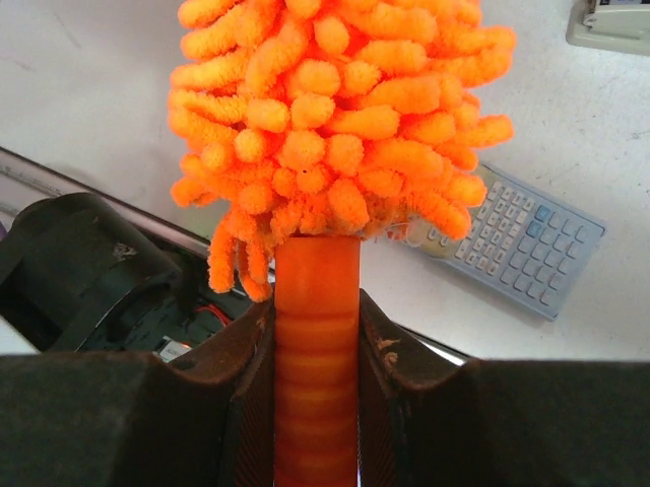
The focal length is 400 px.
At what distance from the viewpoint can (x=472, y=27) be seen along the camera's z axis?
10.2cm

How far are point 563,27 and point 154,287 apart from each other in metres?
0.349

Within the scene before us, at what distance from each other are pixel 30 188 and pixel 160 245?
0.444ft

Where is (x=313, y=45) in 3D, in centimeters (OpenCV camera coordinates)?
(-0.3, -5.0, 9.8)

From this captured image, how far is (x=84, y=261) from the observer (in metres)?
0.195

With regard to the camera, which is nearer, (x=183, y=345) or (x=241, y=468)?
(x=241, y=468)

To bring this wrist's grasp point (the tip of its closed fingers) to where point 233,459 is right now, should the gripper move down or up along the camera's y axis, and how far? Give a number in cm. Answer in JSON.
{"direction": "down", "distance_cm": 1.9}

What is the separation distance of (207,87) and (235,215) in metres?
0.035

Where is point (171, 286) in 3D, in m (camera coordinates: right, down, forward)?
(-0.086, 0.022, 0.226)

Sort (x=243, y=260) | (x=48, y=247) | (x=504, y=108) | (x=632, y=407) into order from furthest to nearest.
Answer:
(x=504, y=108)
(x=48, y=247)
(x=243, y=260)
(x=632, y=407)

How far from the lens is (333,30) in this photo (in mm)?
92

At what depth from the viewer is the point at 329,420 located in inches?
4.24

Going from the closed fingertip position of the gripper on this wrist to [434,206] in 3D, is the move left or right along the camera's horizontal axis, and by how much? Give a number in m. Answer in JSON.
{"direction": "right", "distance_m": 0.031}

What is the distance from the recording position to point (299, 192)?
0.104m

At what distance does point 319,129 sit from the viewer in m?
0.100

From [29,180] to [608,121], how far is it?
18.83 inches

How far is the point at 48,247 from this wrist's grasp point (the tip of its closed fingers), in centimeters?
14.2

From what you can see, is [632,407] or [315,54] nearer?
[632,407]

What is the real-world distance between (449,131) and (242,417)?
79 mm

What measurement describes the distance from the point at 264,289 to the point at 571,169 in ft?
0.935

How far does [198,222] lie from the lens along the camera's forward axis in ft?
1.088

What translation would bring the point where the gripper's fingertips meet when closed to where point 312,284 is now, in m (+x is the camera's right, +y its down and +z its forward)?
(-0.002, -0.007, -0.040)

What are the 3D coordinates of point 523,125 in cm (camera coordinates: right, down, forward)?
(15.5, -9.5, 31.0)

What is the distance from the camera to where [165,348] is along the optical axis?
32.0 centimetres

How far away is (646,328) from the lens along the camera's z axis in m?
0.297

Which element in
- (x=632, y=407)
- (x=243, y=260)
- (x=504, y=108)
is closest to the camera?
(x=632, y=407)

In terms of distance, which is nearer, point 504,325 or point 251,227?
point 251,227
